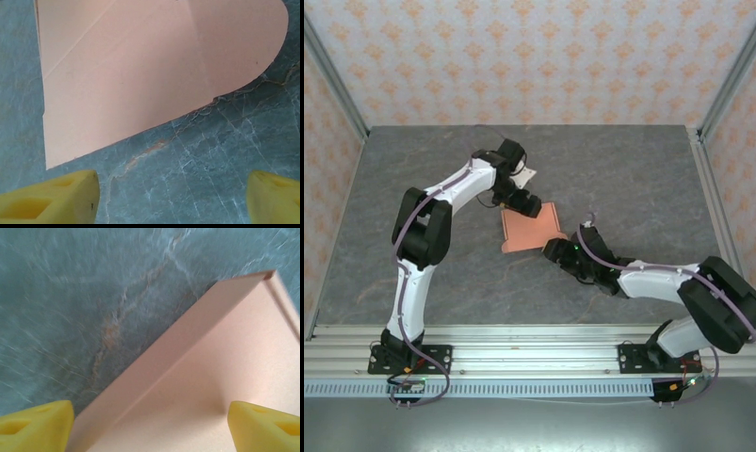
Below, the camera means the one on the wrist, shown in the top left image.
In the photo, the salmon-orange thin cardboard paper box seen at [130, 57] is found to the left of the gripper.
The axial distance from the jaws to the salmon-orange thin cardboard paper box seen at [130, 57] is 1.3 inches.
